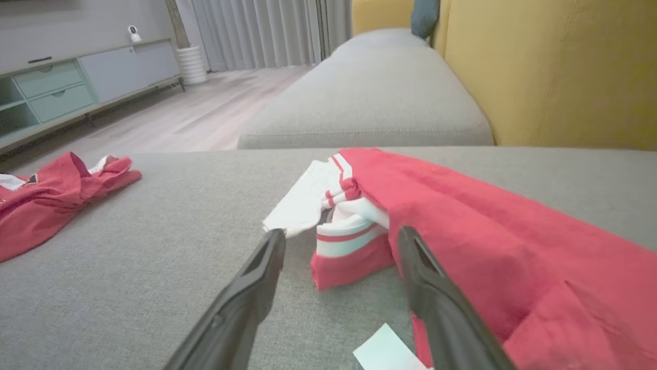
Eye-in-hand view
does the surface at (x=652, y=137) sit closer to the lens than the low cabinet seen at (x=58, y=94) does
Yes
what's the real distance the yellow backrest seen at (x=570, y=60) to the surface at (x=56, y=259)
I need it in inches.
26.4 in
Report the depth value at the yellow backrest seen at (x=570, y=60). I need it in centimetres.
40.2 cm
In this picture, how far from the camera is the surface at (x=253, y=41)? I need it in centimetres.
367.0 cm
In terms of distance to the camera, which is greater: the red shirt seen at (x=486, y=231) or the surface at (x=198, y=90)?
The surface at (x=198, y=90)
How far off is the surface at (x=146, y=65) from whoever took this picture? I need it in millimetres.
2521 mm
